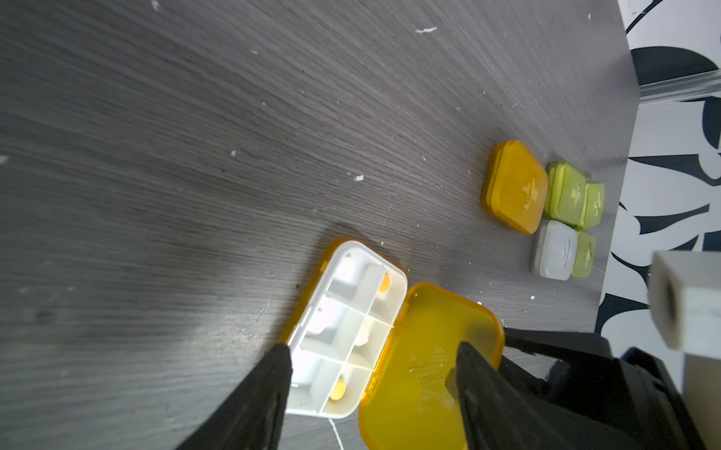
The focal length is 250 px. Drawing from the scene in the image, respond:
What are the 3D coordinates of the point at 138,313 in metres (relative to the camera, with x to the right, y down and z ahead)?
(-0.095, 0.038, 0.105)

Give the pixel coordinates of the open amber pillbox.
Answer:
(344, 311)

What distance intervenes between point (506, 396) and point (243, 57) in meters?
0.158

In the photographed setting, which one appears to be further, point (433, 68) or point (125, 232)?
point (433, 68)

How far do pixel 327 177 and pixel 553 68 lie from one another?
343 mm

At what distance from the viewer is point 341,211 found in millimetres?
158

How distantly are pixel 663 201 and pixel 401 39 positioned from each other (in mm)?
766

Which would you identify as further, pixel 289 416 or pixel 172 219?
pixel 289 416

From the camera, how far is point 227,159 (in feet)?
0.389

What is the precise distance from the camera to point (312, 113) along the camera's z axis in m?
0.140

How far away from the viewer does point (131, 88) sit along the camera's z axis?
9.7 cm

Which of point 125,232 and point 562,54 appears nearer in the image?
point 125,232

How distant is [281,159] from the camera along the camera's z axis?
133mm

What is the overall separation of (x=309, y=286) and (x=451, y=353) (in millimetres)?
90

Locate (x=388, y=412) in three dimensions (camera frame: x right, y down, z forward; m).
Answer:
(0.013, 0.111, 0.151)

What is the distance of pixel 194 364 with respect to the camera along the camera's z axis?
0.118 metres

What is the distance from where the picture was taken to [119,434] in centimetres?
10.5

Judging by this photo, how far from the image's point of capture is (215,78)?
0.113m
